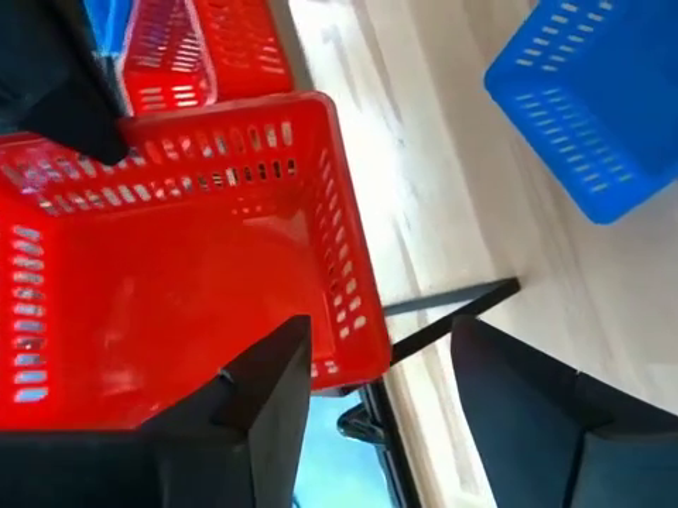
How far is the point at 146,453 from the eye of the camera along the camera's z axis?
3.4cm

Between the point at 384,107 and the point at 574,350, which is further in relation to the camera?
the point at 384,107

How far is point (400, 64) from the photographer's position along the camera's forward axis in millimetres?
400

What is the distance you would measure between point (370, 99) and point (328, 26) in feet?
0.32

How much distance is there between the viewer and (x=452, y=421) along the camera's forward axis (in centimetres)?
43.2

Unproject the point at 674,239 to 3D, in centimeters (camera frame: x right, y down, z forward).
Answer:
(19.5, -0.9, 26.0)

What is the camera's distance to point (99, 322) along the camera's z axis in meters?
0.20

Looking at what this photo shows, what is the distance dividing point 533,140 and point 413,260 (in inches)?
7.57

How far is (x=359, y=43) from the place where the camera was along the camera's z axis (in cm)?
43.5

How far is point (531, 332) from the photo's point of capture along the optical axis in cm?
34.5

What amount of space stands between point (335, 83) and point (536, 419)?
45.1 cm

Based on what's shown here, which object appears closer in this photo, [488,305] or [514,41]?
[514,41]

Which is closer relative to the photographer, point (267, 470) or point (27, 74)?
point (267, 470)

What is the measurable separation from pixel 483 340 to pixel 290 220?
0.14 metres

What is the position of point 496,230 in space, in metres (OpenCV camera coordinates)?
(0.123, -0.018, 0.354)

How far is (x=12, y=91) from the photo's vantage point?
134 mm

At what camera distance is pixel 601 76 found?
10.78 inches

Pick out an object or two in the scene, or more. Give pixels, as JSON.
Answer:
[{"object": "lifted basket", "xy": [134, 282]}]
